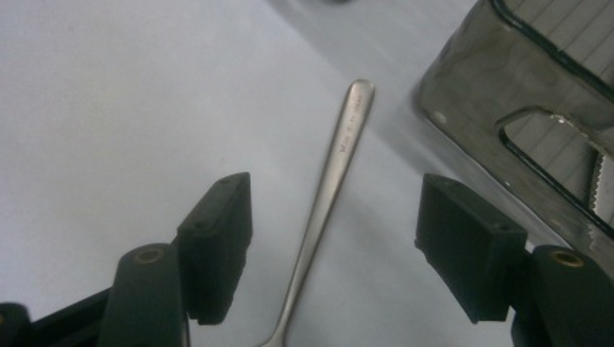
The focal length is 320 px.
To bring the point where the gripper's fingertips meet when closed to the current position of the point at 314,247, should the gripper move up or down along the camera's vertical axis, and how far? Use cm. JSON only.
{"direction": "down", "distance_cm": 2.9}

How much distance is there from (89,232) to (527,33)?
0.627ft

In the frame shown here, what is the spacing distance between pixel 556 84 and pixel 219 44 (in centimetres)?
14.4

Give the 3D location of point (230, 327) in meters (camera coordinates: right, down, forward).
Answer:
(-0.036, 0.073, 0.148)

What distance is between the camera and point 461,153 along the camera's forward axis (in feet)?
0.500

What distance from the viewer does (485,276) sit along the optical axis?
0.070 meters

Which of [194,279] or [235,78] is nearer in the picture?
[194,279]

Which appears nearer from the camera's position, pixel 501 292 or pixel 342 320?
pixel 501 292

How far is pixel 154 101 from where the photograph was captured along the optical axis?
161 mm

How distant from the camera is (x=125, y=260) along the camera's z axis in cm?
6.3

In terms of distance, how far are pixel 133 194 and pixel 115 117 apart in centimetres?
4.1

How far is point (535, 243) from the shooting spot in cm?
14.7

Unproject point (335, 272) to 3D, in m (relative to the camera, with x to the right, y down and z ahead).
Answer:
(0.014, 0.047, 0.149)

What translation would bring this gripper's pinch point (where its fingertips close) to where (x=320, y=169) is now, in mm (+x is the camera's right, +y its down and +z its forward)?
(-2, -8, 41)

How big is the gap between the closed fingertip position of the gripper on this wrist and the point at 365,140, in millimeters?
52

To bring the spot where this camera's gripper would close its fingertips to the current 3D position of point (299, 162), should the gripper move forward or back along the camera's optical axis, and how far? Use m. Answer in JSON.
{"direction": "forward", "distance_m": 0.042}

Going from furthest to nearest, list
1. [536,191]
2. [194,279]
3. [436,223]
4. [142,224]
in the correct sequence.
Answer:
[142,224] > [536,191] > [436,223] > [194,279]

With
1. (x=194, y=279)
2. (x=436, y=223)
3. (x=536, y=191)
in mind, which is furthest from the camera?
(x=536, y=191)

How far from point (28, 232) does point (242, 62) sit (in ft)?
0.447

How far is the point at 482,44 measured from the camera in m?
0.091

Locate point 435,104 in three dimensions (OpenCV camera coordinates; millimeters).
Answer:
(56, -30, 138)

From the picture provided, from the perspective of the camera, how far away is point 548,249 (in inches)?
2.63

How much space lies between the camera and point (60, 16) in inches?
6.61

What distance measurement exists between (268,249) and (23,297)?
0.121m

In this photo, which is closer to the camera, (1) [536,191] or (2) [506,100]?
(2) [506,100]

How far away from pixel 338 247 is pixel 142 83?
0.130 m

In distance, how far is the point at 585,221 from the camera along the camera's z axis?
121 millimetres
